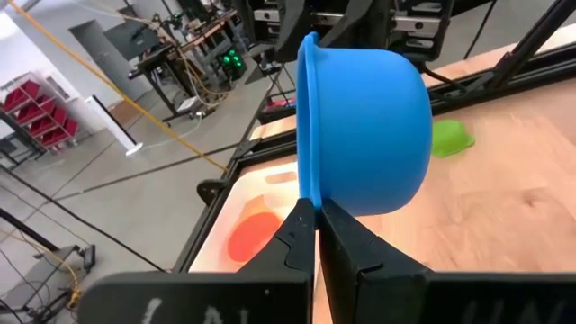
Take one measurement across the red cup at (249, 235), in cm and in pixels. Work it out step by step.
Physical size ≈ 7.9 cm
Edges: (229, 256), (272, 213)
Size in pixels = sqrt((272 - 229)^2 + (256 - 213)^2) = 61 px
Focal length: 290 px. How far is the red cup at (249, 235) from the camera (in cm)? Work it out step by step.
Depth = focal length * physical size / size in pixels = 290 * 7.9 / 61 = 37.6 cm
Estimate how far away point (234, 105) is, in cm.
383.1
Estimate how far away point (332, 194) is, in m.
0.113
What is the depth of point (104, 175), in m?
3.948
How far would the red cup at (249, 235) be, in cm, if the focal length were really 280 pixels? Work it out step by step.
Depth = focal length * physical size / size in pixels = 280 * 7.9 / 61 = 36.3 cm
